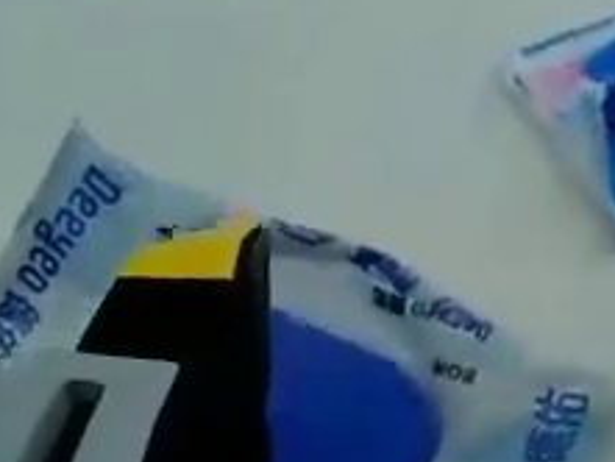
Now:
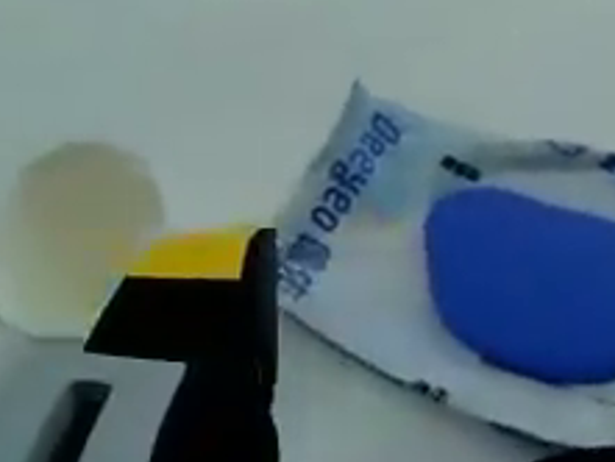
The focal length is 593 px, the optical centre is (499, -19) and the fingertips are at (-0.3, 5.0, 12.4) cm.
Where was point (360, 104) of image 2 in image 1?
[71, 156]
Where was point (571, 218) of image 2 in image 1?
[295, 328]
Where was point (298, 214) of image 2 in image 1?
[5, 271]
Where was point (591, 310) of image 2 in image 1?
[305, 441]
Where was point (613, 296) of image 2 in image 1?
[332, 431]
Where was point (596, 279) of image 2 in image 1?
[304, 410]
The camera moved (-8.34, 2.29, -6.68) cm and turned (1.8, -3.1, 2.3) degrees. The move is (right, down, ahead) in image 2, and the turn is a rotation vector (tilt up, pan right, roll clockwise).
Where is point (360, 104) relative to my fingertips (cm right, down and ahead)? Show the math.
In image 1: (71, 156)
Lens distortion: too large to triangulate
Depth ≈ 24.0 cm
Right of the camera ≈ -5.8 cm
Down from the camera ≈ 5.2 cm
From the fingertips = (right, down, depth) - fingertips = (-5.8, 5.2, 24.0) - (-0.3, 5.0, 12.4) = (-5.5, 0.2, 11.6) cm
Between the fingers? no
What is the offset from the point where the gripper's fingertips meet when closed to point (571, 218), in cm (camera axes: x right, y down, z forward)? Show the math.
In image 1: (295, 328)
Lens distortion: too large to triangulate
Depth ≈ 22.5 cm
Right of the camera ≈ 2.9 cm
Down from the camera ≈ 9.6 cm
From the fingertips = (right, down, depth) - fingertips = (2.9, 9.6, 22.5) - (-0.3, 5.0, 12.4) = (3.2, 4.6, 10.1) cm
Between the fingers? no
